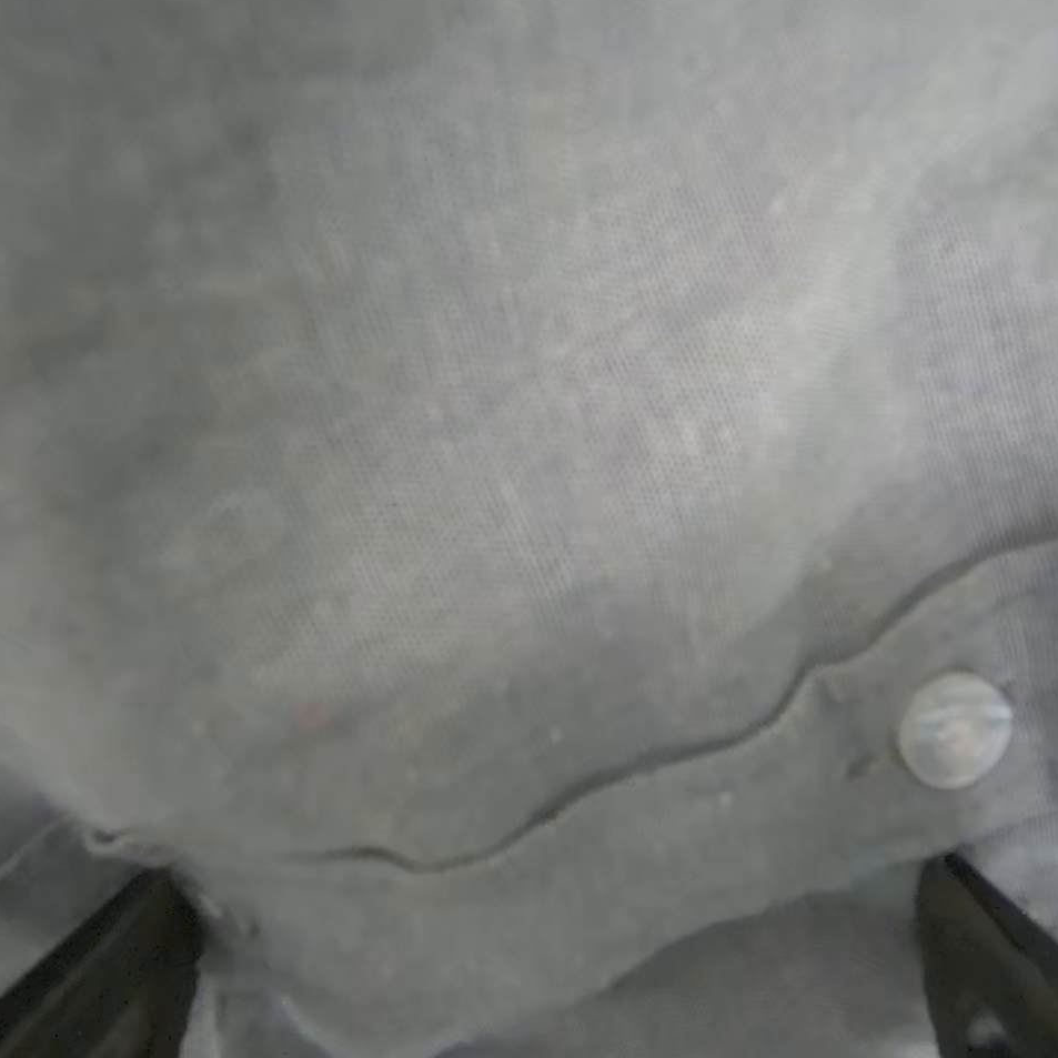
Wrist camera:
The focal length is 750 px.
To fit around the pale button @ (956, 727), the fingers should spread 11 mm.
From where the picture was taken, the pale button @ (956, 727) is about 78 mm away.
